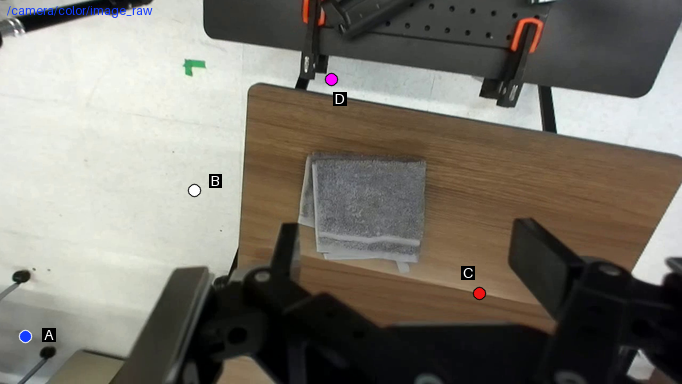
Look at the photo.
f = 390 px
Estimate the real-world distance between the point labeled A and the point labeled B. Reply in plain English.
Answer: The distance separating the point labeled A and the point labeled B is roughly 142.2cm.
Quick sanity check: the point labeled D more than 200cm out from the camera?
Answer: no
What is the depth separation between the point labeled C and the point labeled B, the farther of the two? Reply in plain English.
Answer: The point labeled B is farther from the camera than the point labeled C by 91.8cm.
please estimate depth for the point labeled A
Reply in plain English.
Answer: The range from the camera to the point labeled A is 208.0cm.
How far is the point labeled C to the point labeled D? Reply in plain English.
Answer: The straight-line distance between the point labeled C and the point labeled D is 84.6cm.
